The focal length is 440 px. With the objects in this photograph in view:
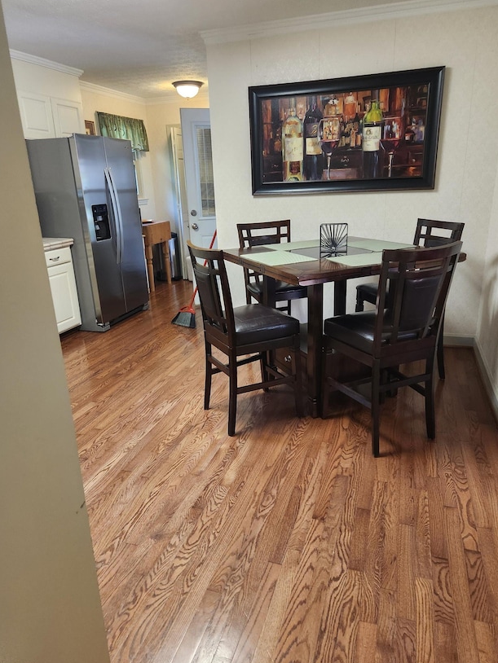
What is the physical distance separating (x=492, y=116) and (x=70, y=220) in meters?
3.45

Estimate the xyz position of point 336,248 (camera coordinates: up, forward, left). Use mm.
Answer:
(516, 2697, -539)

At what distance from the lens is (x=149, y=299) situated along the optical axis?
520 centimetres

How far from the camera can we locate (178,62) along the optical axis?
4261mm

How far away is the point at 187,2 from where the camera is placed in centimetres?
286

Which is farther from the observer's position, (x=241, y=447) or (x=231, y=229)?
(x=231, y=229)

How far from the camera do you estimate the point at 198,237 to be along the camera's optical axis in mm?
4862

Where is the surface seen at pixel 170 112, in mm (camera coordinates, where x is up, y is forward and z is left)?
(3039, 6037, 1087)

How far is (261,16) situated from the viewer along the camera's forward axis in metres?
3.12

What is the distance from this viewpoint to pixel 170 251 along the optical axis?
20.7ft

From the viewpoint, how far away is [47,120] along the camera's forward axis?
4.24 m

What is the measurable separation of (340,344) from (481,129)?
203 centimetres

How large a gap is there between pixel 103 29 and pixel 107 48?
0.50 meters

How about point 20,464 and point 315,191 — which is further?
point 315,191

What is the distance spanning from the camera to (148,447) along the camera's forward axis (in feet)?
7.53

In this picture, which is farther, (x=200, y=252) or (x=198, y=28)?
(x=198, y=28)

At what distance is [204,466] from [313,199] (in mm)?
2369

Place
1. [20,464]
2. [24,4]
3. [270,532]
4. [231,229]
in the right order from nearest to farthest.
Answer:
[20,464], [270,532], [24,4], [231,229]

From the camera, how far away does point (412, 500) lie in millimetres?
1846

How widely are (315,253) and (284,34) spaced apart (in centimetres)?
189

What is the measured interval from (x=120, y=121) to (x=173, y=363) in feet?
12.2

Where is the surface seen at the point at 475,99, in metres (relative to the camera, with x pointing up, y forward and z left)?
(1.61, 3.03, -1.57)

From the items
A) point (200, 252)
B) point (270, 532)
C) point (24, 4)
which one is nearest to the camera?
point (270, 532)
